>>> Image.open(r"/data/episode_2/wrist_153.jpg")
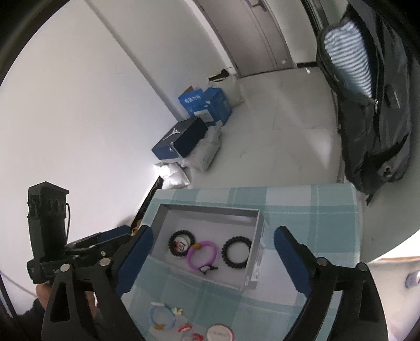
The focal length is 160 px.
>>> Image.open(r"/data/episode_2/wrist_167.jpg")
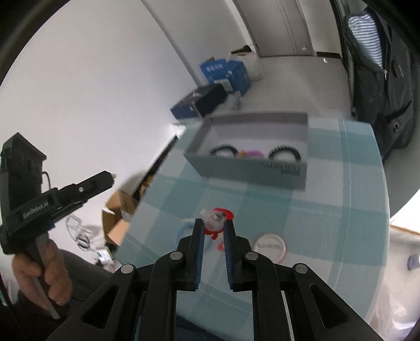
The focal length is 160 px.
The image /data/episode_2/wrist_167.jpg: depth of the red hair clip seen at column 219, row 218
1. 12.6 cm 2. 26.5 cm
1

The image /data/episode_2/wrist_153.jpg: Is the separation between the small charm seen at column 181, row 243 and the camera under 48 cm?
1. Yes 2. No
1

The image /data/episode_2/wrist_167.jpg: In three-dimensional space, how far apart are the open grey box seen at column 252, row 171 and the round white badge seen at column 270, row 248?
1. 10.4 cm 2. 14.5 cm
1

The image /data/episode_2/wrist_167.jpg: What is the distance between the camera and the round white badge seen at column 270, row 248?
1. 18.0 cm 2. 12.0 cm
1

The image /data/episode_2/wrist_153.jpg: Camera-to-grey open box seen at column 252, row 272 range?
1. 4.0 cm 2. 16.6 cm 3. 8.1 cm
2

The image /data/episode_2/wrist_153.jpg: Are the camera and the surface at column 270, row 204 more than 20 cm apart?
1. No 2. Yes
2

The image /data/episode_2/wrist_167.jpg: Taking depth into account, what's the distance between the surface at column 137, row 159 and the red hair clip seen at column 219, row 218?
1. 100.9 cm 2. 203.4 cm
1

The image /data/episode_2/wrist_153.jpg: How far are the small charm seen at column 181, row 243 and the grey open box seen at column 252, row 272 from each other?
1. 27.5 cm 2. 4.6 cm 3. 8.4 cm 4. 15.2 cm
4

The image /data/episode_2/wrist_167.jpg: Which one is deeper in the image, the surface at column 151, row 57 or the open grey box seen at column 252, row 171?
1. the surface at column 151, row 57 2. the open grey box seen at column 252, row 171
1

